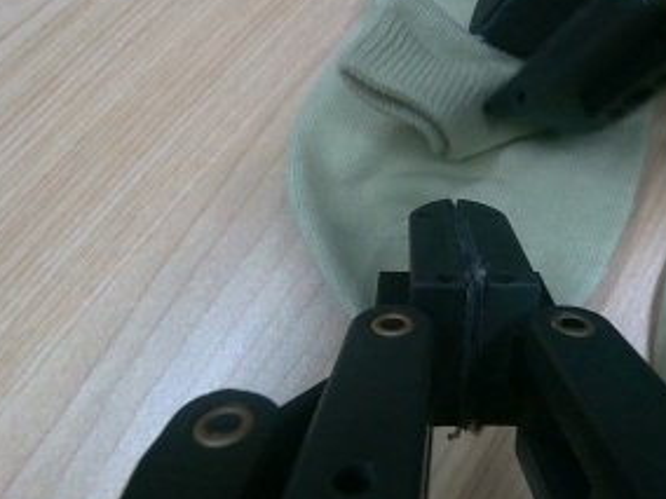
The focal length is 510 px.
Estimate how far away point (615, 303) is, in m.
0.108
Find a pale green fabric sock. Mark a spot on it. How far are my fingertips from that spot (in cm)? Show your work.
Where the fingertips would meet: at (449, 261), depth: about 11.4 cm
Pale green fabric sock: at (397, 148), depth: about 10.7 cm
Forward = object depth - fingertip depth = 10.7 - 11.4 = -0.7 cm
Right of the fingertips: about -1.1 cm
Down from the fingertips: about -2.4 cm
Distance = sqrt(forward^2 + right^2 + down^2) = sqrt((-0.7)^2 + (-1.1)^2 + (-2.4)^2) = 2.7 cm
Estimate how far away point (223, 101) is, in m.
0.135
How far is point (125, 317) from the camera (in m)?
0.117
